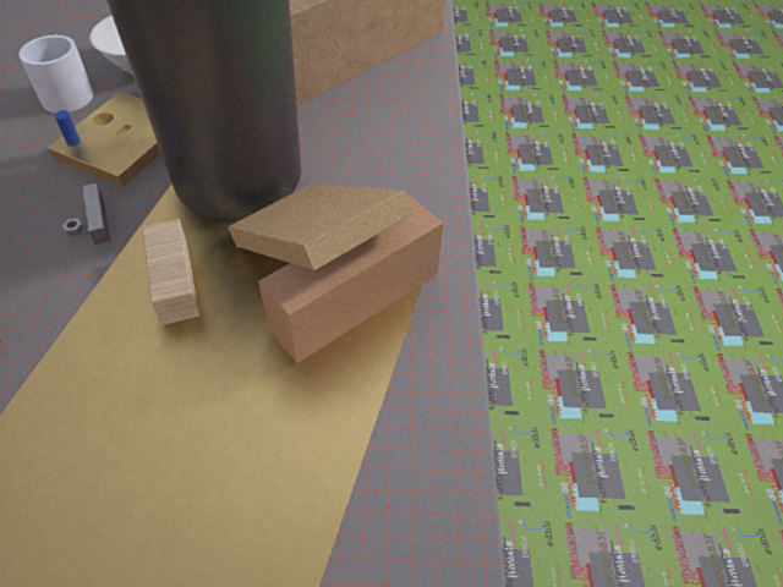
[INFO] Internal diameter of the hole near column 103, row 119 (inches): 0.7
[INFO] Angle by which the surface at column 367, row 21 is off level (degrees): 90
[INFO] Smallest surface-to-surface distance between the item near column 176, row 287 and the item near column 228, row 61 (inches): 1.2
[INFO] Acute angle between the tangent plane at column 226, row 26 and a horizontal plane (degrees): 88
